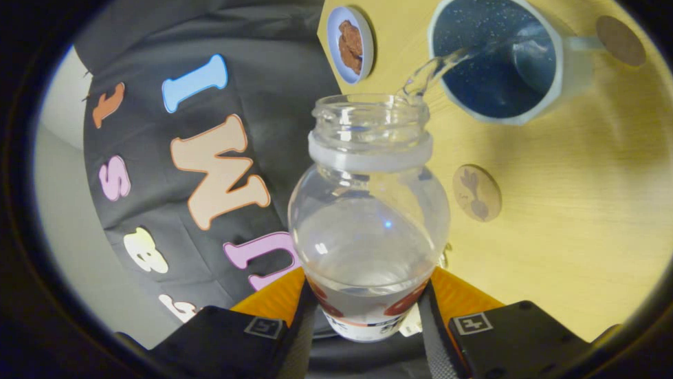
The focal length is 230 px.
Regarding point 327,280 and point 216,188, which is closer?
point 327,280

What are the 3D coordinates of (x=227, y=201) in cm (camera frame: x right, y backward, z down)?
(-37.1, -69.8, 4.9)

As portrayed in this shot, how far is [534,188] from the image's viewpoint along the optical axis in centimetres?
14.6

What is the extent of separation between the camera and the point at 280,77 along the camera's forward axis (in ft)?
2.156

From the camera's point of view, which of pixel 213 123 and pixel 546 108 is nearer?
pixel 546 108

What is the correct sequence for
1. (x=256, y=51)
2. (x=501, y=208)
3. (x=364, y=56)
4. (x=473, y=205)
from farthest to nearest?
(x=256, y=51), (x=364, y=56), (x=473, y=205), (x=501, y=208)

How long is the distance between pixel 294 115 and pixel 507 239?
685 millimetres

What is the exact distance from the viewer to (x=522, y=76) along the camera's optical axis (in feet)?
0.322

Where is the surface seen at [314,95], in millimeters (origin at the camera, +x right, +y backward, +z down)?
(-82, -685, -354)

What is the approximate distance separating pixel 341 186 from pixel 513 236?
24.1 centimetres

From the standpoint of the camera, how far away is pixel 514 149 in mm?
155

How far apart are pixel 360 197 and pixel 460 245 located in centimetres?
34.2

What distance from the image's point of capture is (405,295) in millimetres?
87

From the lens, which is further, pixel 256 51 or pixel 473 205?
pixel 256 51

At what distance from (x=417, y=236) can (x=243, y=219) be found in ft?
2.407

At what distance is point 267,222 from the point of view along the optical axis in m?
0.729

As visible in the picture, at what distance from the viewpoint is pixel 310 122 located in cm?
70.1

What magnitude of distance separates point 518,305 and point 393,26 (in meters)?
0.373

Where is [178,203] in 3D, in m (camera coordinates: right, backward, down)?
(-0.579, -0.667, 0.066)

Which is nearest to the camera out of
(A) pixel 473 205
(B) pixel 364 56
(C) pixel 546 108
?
(C) pixel 546 108

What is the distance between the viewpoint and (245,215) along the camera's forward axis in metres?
0.715

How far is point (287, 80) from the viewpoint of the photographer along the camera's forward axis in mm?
664

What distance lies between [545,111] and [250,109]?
76.5cm
